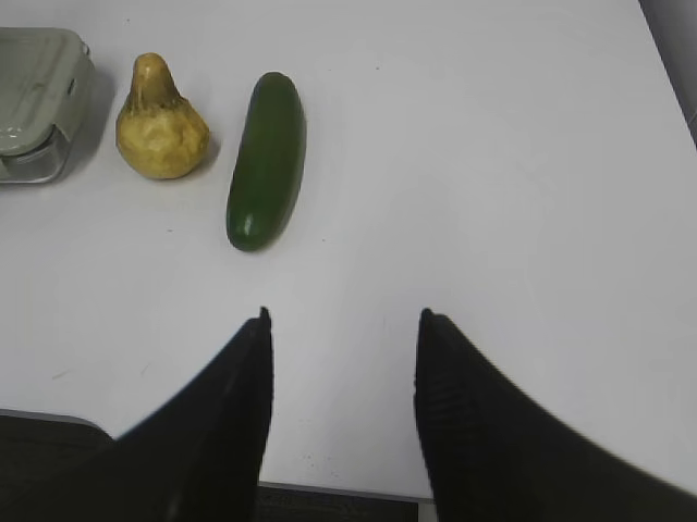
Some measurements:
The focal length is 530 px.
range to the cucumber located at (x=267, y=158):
39.7 centimetres.
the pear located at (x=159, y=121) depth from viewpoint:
39.1 centimetres.
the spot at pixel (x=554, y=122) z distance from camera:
49.1 centimetres.
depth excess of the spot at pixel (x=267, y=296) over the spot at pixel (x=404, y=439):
5.3 centimetres.
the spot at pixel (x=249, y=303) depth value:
37.8 centimetres.
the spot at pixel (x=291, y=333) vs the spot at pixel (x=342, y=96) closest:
The spot at pixel (x=291, y=333).
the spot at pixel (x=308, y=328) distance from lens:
36.8 centimetres.
